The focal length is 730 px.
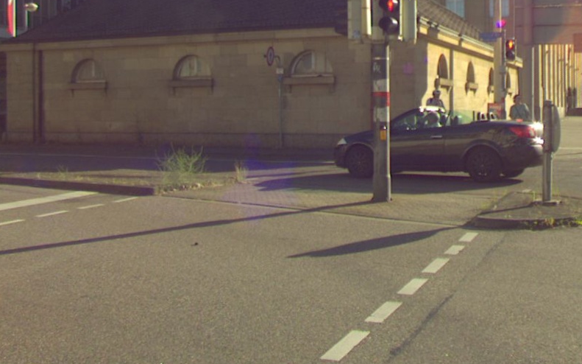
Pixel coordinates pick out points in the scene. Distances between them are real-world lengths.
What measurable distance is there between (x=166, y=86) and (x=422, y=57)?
853 centimetres

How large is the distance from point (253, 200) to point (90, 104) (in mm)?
17061

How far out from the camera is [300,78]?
2213 cm

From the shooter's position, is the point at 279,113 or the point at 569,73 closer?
the point at 279,113

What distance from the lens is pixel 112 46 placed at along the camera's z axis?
25.0 m

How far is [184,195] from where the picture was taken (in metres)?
11.2

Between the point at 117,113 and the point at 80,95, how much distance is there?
67.6 inches

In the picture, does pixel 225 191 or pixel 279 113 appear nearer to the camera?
pixel 225 191

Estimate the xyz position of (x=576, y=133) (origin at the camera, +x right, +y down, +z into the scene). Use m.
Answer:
(4.74, -0.77, 11.90)

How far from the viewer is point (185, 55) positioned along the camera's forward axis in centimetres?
2403

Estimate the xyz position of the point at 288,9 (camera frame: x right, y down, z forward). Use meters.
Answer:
(-0.07, -5.30, 22.94)

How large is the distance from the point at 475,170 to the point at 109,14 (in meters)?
18.0

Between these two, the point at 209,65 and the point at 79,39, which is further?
the point at 209,65

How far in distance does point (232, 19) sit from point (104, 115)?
18.8ft

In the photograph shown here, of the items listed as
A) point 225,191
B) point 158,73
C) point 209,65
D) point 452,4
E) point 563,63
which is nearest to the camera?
point 225,191

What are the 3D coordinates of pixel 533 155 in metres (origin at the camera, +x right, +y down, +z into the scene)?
(4.12, -0.43, 12.28)

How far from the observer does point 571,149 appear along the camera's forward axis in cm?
1197

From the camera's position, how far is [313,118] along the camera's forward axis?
22.2 meters

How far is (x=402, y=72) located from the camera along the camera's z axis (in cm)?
2082

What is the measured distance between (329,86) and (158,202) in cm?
1199

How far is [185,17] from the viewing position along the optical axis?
24738 mm

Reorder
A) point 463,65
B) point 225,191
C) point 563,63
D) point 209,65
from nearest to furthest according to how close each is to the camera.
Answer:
1. point 225,191
2. point 463,65
3. point 209,65
4. point 563,63

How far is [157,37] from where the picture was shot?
24097 millimetres
